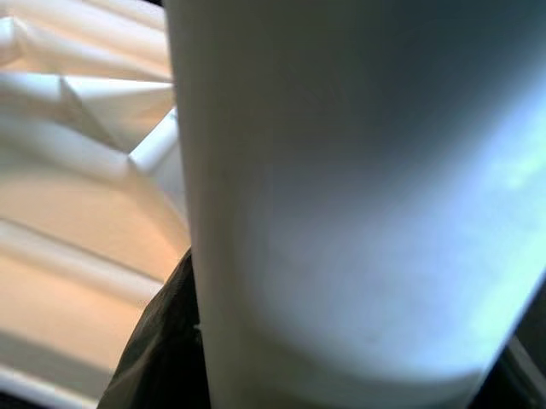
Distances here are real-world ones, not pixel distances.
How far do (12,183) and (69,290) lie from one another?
78 millimetres

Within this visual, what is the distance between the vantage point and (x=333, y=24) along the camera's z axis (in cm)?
3.8

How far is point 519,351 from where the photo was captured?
58 millimetres

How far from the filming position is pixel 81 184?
0.657 feet

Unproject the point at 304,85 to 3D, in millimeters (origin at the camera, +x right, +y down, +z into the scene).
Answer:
(4, -14, 41)

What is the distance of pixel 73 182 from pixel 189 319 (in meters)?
0.174

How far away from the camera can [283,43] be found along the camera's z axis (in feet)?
0.132

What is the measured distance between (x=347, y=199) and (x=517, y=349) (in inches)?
1.65

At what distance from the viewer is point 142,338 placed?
60 millimetres

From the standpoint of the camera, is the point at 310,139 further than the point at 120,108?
No

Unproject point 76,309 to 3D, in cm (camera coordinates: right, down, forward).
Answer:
(-9.0, 5.1, 15.7)

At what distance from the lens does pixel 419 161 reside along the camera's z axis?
0.044 meters

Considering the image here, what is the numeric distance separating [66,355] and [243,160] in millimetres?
147

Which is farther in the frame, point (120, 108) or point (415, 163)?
point (120, 108)

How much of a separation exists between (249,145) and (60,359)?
0.150 metres

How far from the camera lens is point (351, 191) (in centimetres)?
4.6

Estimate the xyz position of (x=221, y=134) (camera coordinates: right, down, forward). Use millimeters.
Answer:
(-7, -9, 48)

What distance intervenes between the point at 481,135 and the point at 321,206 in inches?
0.87

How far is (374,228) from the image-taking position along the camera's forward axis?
0.048 m

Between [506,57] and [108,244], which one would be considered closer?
[506,57]

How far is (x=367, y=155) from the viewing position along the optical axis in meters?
0.044
